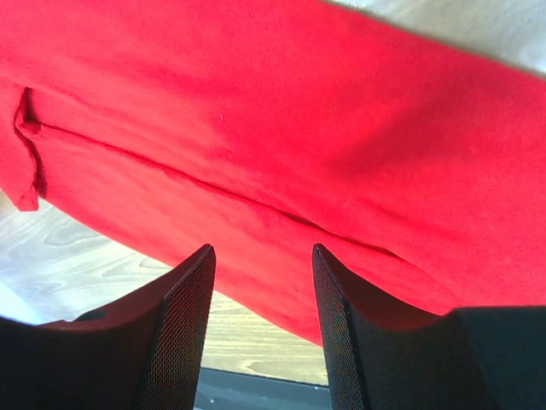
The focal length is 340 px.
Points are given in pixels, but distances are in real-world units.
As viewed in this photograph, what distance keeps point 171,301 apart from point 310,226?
5.39 inches

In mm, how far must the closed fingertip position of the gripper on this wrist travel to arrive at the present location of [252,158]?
73

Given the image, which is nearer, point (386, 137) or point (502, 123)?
point (502, 123)

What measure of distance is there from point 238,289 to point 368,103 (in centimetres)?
20.2

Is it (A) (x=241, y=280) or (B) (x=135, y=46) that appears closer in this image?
(B) (x=135, y=46)

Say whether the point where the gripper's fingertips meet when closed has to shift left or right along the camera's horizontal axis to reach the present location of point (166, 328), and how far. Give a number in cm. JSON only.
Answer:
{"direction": "left", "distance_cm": 2.2}

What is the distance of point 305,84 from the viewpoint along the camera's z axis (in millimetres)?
162

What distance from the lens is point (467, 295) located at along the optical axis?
0.19 meters

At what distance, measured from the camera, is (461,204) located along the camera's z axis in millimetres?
164

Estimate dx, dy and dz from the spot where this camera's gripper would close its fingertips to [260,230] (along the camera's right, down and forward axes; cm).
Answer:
(-0.4, -0.3, 8.9)

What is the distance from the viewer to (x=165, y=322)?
0.275 feet

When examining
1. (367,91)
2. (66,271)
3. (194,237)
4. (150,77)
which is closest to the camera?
(367,91)

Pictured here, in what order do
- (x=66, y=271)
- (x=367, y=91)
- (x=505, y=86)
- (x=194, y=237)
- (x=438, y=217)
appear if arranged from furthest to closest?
(x=66, y=271) → (x=194, y=237) → (x=438, y=217) → (x=367, y=91) → (x=505, y=86)

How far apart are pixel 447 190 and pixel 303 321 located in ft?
0.55

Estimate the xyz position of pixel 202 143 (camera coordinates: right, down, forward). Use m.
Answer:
(-0.046, -0.040, 0.213)

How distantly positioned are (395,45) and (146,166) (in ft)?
0.61

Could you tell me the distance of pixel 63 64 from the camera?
0.739 ft

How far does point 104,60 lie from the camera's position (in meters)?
0.21

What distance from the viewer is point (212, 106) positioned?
19.2 centimetres

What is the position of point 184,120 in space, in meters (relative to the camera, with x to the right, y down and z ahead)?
(-0.057, -0.054, 0.209)

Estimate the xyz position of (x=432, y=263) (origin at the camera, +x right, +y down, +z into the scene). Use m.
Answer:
(0.090, 0.033, 0.191)

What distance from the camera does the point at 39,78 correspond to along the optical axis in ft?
0.80

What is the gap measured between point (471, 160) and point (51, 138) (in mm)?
301

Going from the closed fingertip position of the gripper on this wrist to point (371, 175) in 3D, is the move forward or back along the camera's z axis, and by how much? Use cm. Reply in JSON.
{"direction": "forward", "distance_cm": 2.7}

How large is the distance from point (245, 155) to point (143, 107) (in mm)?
77

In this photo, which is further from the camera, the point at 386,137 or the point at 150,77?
the point at 150,77

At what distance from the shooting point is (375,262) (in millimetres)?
209
